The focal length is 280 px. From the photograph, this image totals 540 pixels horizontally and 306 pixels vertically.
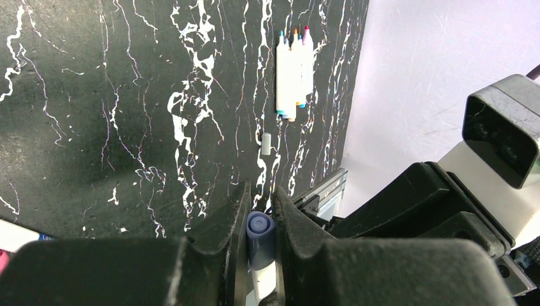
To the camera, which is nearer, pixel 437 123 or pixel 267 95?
pixel 267 95

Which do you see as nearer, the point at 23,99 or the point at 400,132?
the point at 23,99

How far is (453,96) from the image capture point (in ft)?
1.968

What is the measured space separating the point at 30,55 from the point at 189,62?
0.396 ft

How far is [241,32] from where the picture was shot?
0.995 feet

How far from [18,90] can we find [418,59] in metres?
0.700

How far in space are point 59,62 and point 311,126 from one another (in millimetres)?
411

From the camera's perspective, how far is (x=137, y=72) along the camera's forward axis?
218mm

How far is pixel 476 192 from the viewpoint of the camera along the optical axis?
0.153 metres

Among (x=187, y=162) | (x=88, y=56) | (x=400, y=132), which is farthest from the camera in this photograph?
(x=400, y=132)

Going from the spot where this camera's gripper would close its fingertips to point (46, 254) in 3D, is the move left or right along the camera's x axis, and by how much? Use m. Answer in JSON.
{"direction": "left", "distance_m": 0.024}

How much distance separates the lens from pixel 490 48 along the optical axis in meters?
0.548

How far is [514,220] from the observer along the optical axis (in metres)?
0.136

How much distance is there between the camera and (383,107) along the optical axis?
68.8 cm

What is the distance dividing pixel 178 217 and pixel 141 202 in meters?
0.053

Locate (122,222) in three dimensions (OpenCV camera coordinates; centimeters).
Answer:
(-12.6, 5.9, 24.1)

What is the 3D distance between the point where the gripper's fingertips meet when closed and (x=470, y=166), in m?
0.122

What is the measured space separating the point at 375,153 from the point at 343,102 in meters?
0.181

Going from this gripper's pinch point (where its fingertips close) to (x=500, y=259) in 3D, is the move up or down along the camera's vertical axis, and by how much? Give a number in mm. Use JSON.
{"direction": "down", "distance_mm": 31}

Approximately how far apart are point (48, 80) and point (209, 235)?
0.550 feet

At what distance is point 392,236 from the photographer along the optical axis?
174mm

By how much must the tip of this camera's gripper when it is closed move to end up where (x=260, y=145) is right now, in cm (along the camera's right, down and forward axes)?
(-0.4, -3.3, 24.5)

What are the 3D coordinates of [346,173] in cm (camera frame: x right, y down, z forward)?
(23.4, 5.0, 79.0)

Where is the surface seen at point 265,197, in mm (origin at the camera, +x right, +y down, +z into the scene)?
(1, 68, 445)

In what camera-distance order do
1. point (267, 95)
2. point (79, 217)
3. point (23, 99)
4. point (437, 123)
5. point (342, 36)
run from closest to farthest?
point (23, 99)
point (79, 217)
point (267, 95)
point (342, 36)
point (437, 123)

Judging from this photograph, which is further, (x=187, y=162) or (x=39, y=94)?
(x=187, y=162)

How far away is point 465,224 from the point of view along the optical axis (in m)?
0.132
